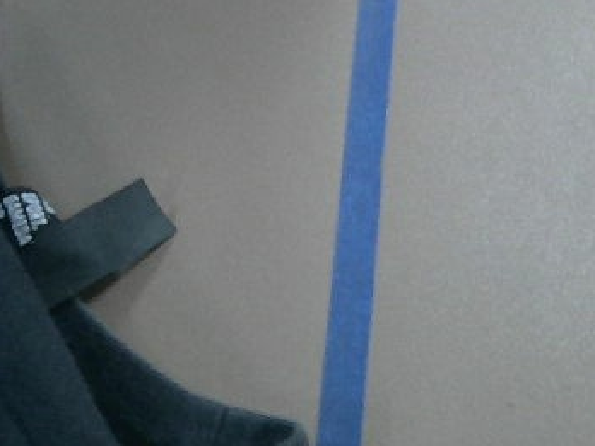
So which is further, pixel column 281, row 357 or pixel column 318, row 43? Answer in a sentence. Pixel column 318, row 43 is deeper.
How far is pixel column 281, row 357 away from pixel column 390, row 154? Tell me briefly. Straight line: 5.9 centimetres.
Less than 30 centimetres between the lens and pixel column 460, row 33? yes
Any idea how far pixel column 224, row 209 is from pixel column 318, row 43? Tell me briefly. Roughly 5.3 centimetres in a straight line.
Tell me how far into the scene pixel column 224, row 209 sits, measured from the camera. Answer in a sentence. The camera is 19.9 centimetres from pixel column 224, row 209.
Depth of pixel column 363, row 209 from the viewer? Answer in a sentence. The depth is 19.6 centimetres.
